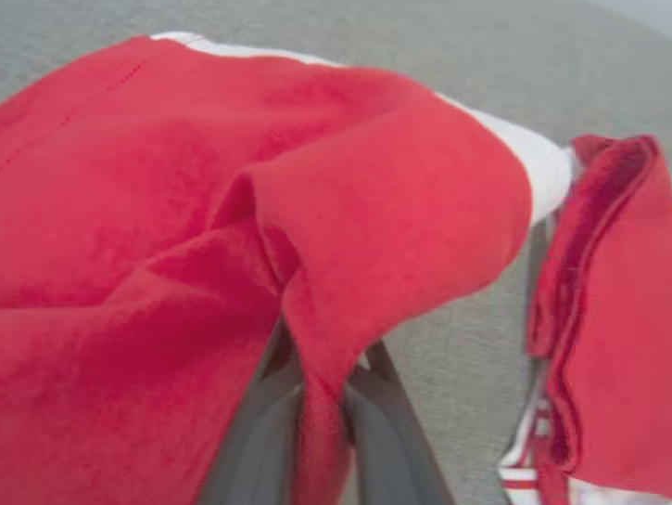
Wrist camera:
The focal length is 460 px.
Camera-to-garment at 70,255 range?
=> Roughly 15.8 cm from the viewpoint.
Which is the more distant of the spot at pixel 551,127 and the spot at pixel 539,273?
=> the spot at pixel 551,127
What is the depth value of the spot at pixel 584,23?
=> The depth is 29.5 cm.
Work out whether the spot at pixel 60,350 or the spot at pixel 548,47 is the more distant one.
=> The spot at pixel 548,47 sits farther back.
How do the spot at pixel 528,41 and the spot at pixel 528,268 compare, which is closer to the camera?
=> The spot at pixel 528,268 is in front.
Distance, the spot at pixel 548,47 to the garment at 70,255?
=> The distance is about 27.4 cm.
